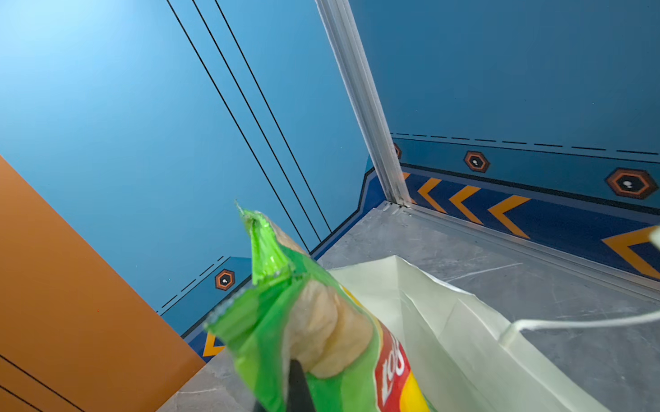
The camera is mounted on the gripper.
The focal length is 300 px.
* **depth excess of pixel x=182, y=14 over pixel x=6, y=33:** 0.121 m
* **depth excess of pixel x=487, y=159 over pixel x=96, y=223:** 0.126 m
* **camera range to pixel x=135, y=171:** 0.472 m
